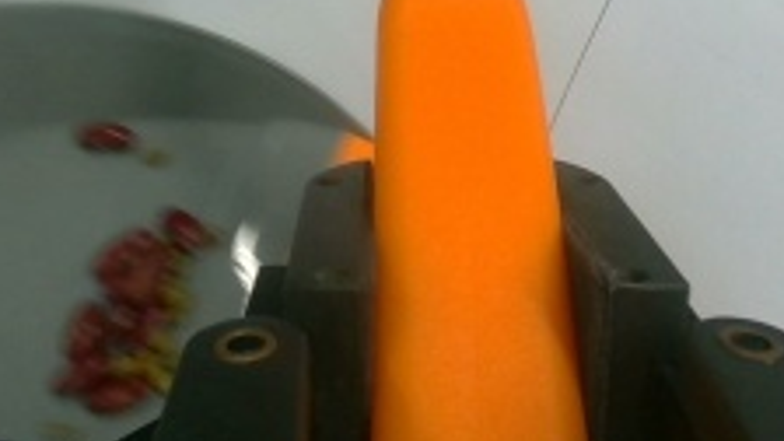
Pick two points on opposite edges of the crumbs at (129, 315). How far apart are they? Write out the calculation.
Real size: about 5.2 cm
Edges: (100, 410), (161, 216)
Size in the image = sqrt((161 - 100)^2 + (410 - 216)^2) = 203 px
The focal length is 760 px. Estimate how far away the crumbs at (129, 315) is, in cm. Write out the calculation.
Depth = focal length * real size / size in the image = 760 * 5.2 / 203 = 19.5 cm
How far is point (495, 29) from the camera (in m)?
0.11
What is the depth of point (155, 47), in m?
0.21
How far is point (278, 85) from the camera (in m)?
0.22
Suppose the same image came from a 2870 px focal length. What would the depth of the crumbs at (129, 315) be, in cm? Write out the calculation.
Depth = focal length * real size / size in the image = 2870 * 5.2 / 203 = 73.5 cm
